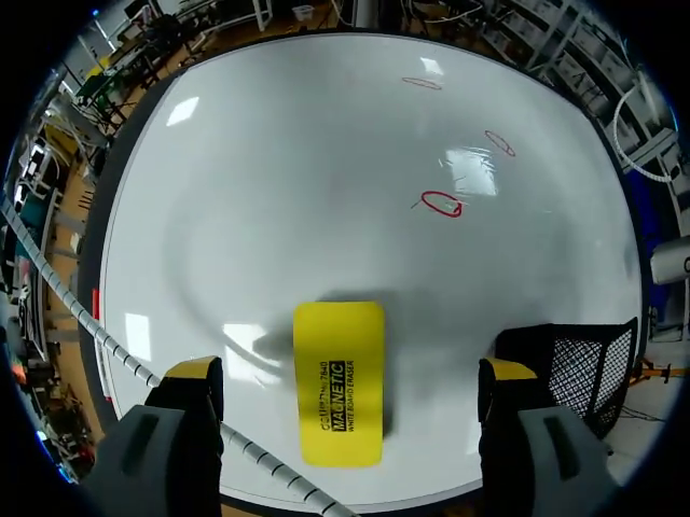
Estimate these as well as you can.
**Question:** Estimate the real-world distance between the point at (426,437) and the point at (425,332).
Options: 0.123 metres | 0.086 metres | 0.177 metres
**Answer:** 0.086 metres

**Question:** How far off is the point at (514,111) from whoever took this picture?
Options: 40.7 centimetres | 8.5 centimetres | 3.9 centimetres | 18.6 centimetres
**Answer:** 18.6 centimetres

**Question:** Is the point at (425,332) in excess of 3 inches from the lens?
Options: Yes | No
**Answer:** Yes

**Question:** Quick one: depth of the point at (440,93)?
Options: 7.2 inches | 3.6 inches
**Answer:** 7.2 inches

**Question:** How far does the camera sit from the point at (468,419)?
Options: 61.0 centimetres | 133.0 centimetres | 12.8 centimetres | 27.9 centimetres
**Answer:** 12.8 centimetres

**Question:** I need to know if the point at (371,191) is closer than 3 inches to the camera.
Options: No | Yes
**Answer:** No

